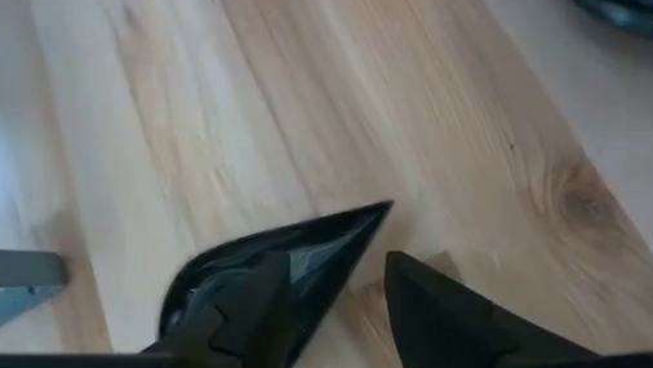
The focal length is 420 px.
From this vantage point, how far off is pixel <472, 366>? Approximately 64mm
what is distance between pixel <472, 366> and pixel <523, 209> Approximately 68mm
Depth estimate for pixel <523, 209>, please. Approximately 119mm
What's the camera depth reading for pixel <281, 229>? Approximately 133mm
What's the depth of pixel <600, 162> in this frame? Approximately 115mm
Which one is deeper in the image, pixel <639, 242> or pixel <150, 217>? Pixel <150, 217>
